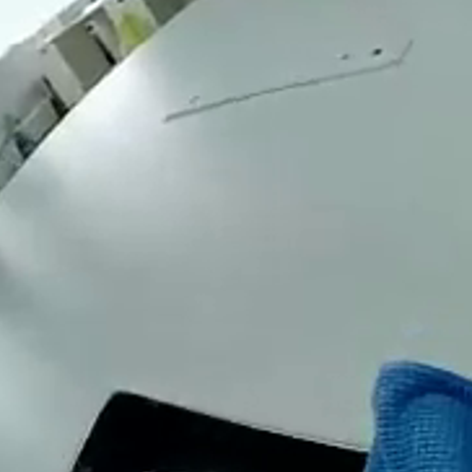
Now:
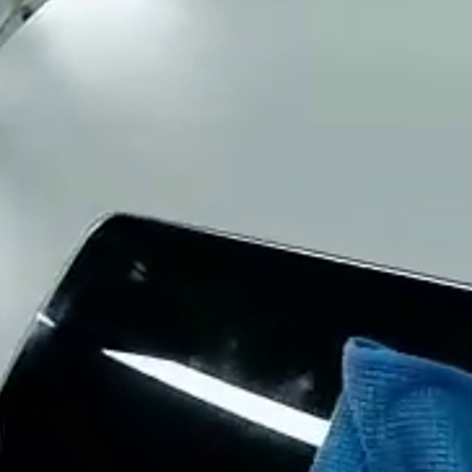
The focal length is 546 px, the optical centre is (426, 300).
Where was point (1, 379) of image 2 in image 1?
out of view
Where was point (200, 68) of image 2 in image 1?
[182, 238]
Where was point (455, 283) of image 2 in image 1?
hidden
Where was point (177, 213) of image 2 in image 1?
[176, 385]
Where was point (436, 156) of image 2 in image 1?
[381, 323]
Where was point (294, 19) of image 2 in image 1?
[257, 184]
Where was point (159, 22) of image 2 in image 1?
[142, 184]
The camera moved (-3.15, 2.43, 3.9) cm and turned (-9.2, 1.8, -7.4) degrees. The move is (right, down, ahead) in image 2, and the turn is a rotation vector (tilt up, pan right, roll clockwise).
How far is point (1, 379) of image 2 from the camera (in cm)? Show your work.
In image 1: out of view, so can't triangulate
Depth ≈ 20.6 cm
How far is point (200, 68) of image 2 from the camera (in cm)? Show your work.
In image 1: (182, 238)
Lens distortion: too large to triangulate
Depth ≈ 30.6 cm
